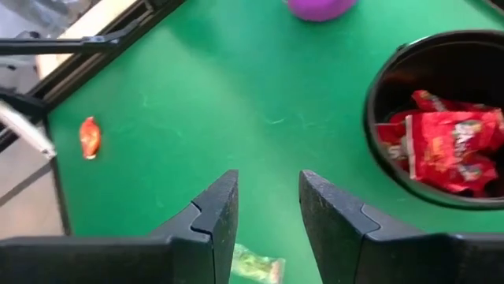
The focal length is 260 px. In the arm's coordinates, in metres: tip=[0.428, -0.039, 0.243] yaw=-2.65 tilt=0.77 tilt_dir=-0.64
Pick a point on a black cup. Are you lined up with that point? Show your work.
Black cup: at (449, 64)
Spot straight below the gripper: (334, 211)
Gap right in the image ≈ 0.129 m
Gap up in the image ≈ 0.133 m
Image right, in the arm's axes = (cos(yaw), sin(yaw)) = (cos(-2.65), sin(-2.65)) = (-0.882, -0.472)
Image up, in the arm's axes = (-sin(yaw), cos(yaw)) = (0.472, -0.882)
Move = gap right · image right + gap up · image up = 0.129 · (-0.882, -0.472) + 0.133 · (0.472, -0.882) = (-0.051, -0.178) m
Target = tip + move = (0.428, -0.039) + (-0.051, -0.178) = (0.377, -0.217) m
Distance to move = √((-0.051)² + (-0.178)²) = 0.185 m
Lined up (within 0.02 m)? 0.185 ≥ 0.02, so no
